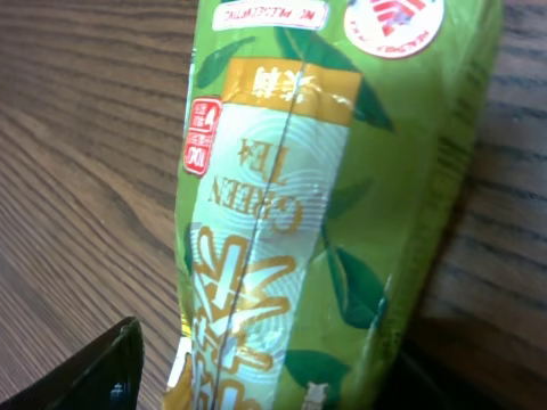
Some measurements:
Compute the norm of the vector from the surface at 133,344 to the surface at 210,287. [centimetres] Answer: about 3.7 centimeters
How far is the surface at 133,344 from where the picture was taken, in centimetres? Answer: about 8.7 centimeters
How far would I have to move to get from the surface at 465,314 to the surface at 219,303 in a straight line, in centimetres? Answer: about 6.3 centimeters
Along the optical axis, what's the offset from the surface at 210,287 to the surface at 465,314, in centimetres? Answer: about 2.7 centimeters
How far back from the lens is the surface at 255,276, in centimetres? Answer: about 6.2 centimeters
